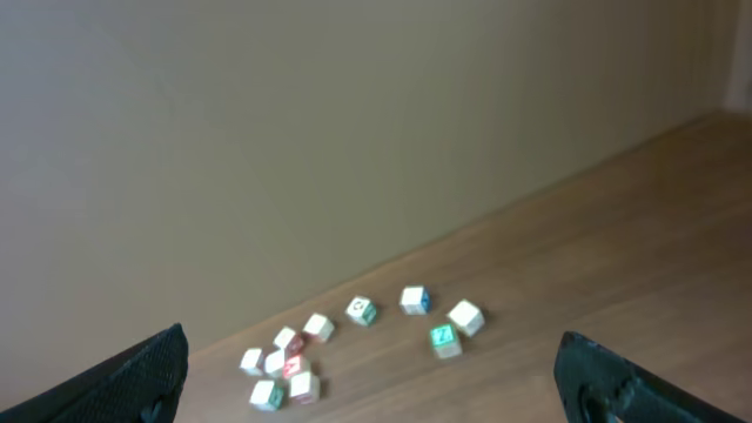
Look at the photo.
Report fingertip-to-bee cube near (444, 340) range. (Unit: cm) Format: JSON Answer: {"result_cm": 43.4}
